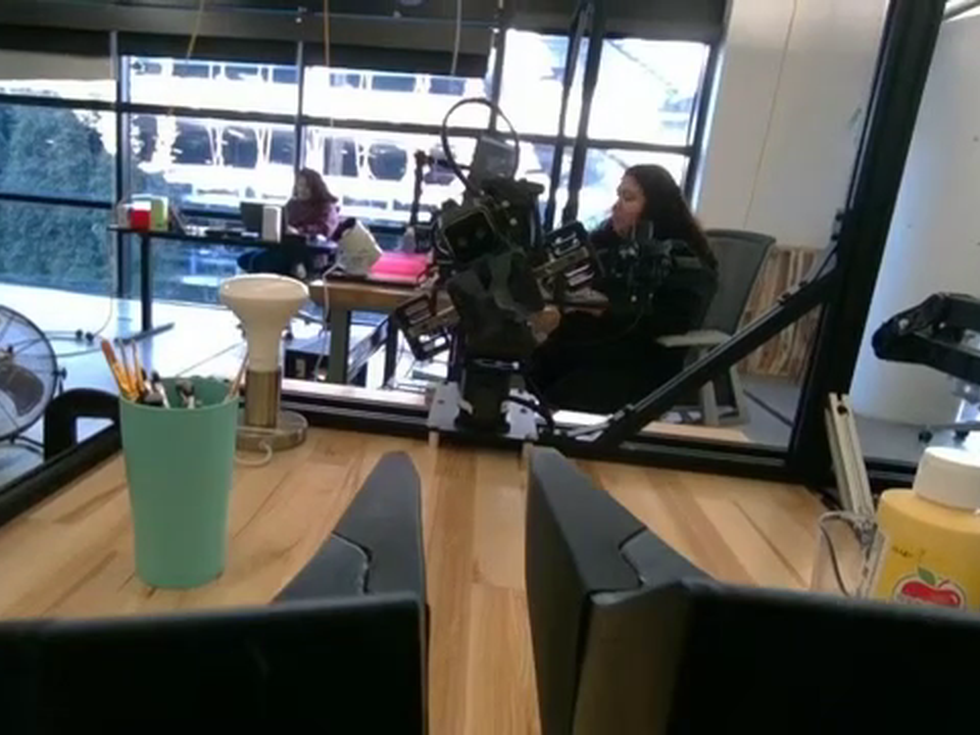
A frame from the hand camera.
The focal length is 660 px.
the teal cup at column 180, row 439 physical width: 7 centimeters.
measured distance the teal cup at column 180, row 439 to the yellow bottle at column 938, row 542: 41 centimeters.
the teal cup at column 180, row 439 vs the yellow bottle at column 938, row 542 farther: The teal cup.
